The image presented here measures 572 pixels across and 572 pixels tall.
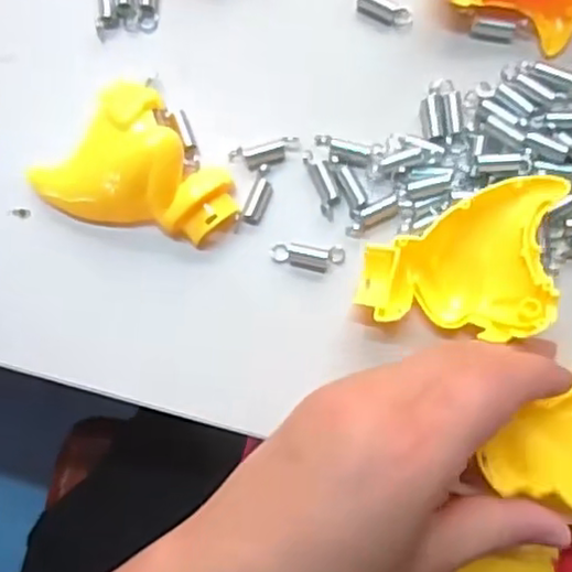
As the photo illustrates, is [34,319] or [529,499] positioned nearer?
[529,499]

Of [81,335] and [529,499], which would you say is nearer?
[529,499]

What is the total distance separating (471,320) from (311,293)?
0.200 ft

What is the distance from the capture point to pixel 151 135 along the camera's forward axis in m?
0.270

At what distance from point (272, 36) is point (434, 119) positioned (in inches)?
2.88

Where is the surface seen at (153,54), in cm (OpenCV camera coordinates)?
(-5.4, -9.2, 29.5)

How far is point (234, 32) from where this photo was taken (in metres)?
0.301

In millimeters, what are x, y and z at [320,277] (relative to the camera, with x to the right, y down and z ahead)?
(13, -3, 290)

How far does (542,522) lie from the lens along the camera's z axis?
25.0cm

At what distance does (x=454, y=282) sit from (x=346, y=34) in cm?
10.8

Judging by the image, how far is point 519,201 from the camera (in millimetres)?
274

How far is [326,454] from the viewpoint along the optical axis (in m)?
0.218

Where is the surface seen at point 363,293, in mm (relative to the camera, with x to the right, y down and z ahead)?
(29, 4, 283)

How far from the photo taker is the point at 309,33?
30.2 centimetres

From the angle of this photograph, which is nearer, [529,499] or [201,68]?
[529,499]

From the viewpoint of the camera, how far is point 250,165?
0.954 feet

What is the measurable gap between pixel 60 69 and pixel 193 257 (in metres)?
0.094

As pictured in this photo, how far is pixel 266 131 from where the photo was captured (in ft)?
0.961

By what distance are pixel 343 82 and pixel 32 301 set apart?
152mm

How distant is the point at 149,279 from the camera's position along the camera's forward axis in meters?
0.292

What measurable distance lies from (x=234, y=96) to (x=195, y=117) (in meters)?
0.018
